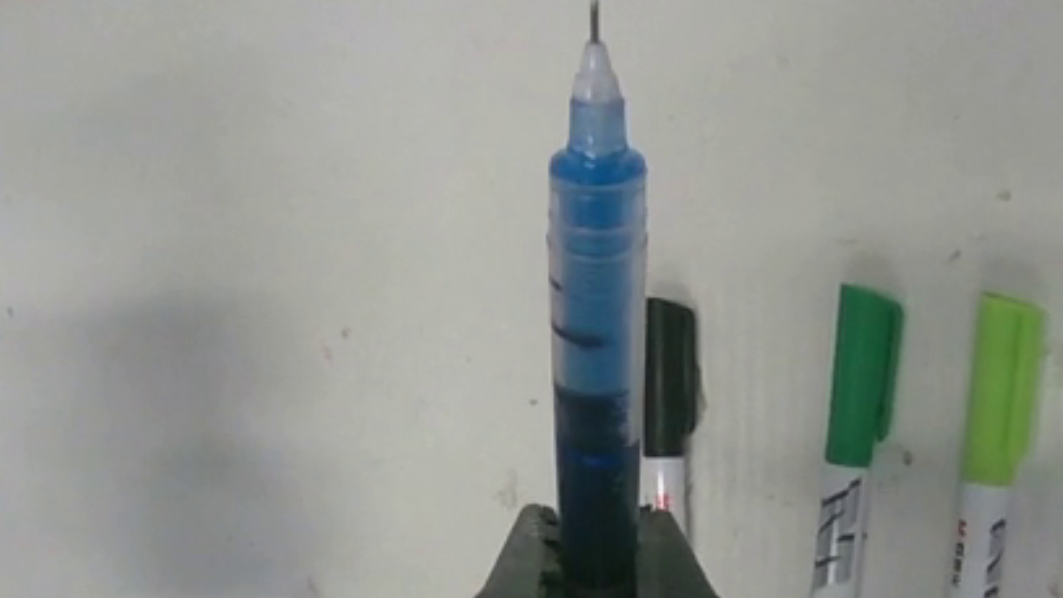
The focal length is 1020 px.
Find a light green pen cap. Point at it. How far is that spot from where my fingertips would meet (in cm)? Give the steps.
Where the fingertips would meet: at (605, 535), depth ≈ 14.9 cm
Light green pen cap: at (1009, 322), depth ≈ 21.7 cm
Forward = object depth − fingertip depth = 21.7 − 14.9 = 6.8 cm
Right of the fingertips ≈ 8.6 cm
Down from the fingertips ≈ -3.7 cm
Distance = √(forward² + right² + down²) = √(6.8² + 8.6² + (-3.7)²) = 11.6 cm
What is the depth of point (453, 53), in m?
0.304
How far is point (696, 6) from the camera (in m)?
0.264
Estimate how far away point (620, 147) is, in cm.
9.4
